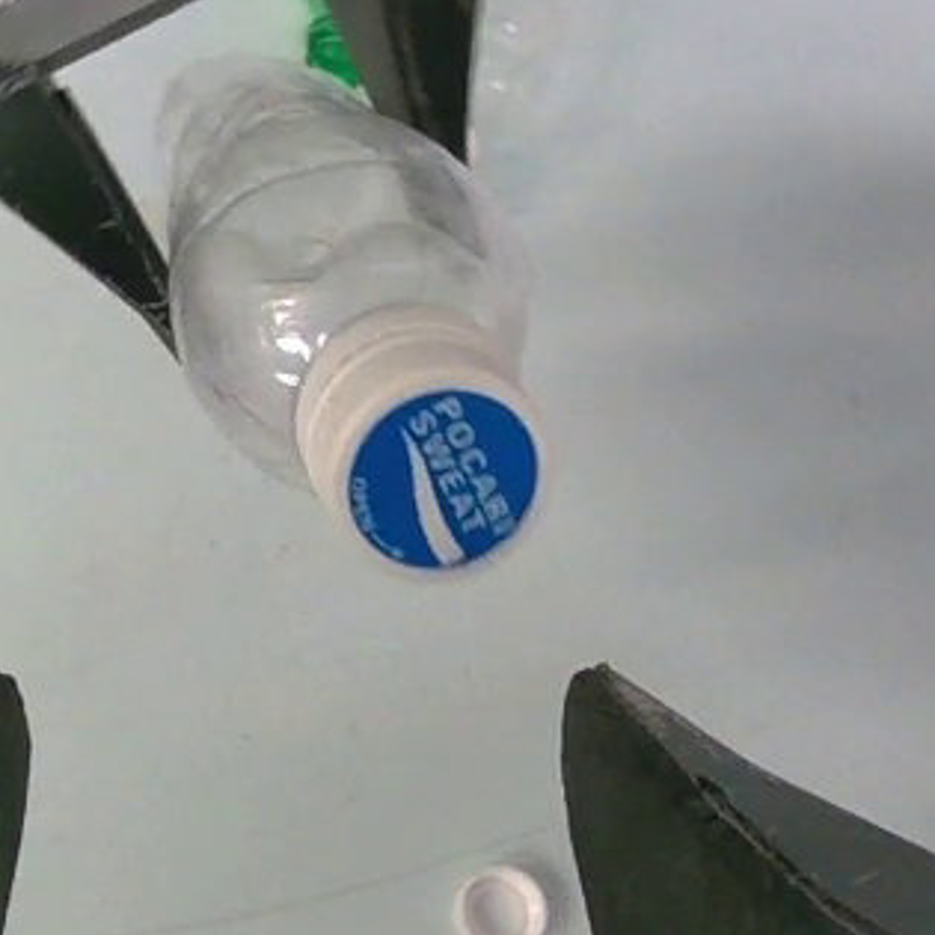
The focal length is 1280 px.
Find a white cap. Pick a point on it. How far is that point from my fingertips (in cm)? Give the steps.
Where the fingertips would meet: at (289, 696), depth ≈ 14.9 cm
White cap: at (411, 408), depth ≈ 15.4 cm
Ahead = object depth − fingertip depth = 15.4 − 14.9 = 0.5 cm
Right of the fingertips ≈ 1.5 cm
Down from the fingertips ≈ -3.4 cm
Straight-line distance = √(ahead² + right² + down²) = √(0.5² + 1.5² + (-3.4)²) = 3.7 cm
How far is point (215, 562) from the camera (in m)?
0.486
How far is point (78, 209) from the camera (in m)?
0.223
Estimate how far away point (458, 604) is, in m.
0.496
